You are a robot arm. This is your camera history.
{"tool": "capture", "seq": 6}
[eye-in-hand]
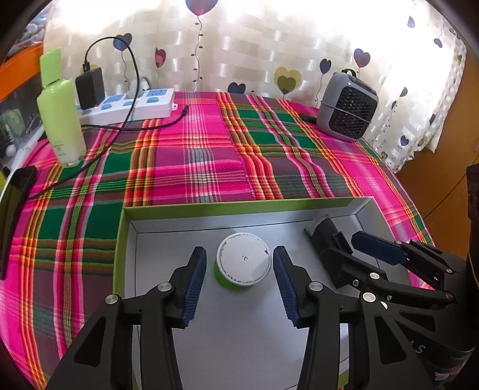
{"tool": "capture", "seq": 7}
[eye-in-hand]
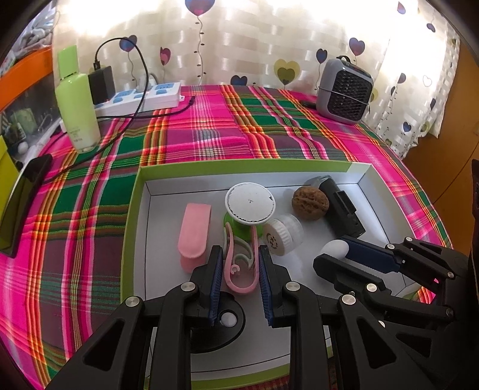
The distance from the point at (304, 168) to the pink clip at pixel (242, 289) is 4.6in.
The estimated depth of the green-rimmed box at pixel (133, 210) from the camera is 4.3in.
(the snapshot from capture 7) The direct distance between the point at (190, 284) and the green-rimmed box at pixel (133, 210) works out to 2.6in.
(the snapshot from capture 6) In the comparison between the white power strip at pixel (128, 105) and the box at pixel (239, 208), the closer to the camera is the box.
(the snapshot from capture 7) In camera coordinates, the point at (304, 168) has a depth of 6.3in.
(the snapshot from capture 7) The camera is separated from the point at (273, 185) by 6.7in.
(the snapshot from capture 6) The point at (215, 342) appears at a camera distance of 3.9in.
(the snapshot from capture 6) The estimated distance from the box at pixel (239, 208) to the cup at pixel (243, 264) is 1.7in.
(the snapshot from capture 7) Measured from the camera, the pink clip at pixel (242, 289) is 4.0in away.
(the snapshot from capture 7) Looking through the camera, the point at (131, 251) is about 3.8in away.
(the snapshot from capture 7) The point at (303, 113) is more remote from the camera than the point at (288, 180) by 5.5in.
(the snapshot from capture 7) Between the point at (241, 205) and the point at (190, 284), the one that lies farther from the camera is the point at (241, 205).
